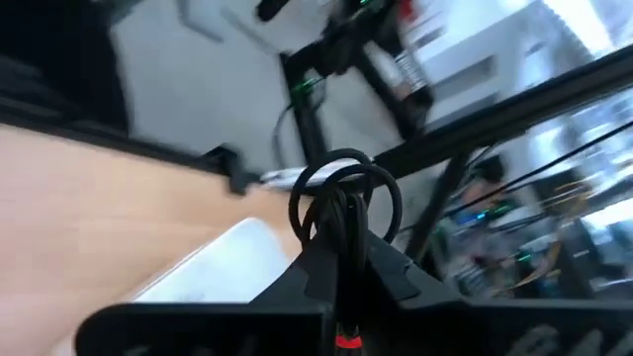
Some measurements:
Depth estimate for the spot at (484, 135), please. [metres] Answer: 0.377 m
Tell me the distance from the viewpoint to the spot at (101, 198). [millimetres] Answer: 233 mm
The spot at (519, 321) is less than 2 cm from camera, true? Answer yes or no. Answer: no
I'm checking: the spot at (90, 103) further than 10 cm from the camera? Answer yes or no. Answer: yes
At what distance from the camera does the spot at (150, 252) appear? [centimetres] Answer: 24.9 cm
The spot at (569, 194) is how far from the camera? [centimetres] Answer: 392.3 cm
